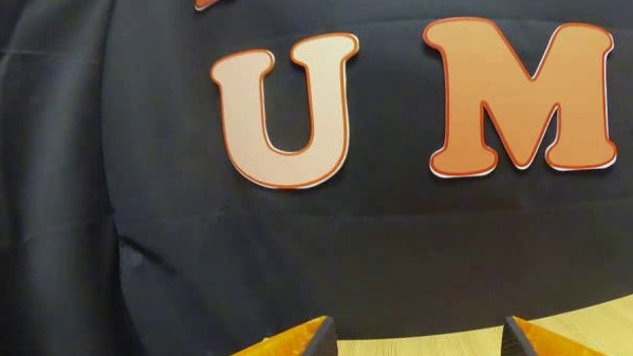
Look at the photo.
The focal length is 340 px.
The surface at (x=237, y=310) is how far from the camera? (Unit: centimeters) roughly 72.4 cm
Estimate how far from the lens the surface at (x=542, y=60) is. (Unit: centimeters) roughly 46.7 cm
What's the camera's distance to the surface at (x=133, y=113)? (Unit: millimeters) roughly 710 mm
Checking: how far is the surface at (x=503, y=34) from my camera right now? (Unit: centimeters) roughly 47.9 cm
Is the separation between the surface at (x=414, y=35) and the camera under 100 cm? yep
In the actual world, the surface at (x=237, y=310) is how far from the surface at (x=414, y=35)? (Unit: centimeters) roughly 74.8 cm
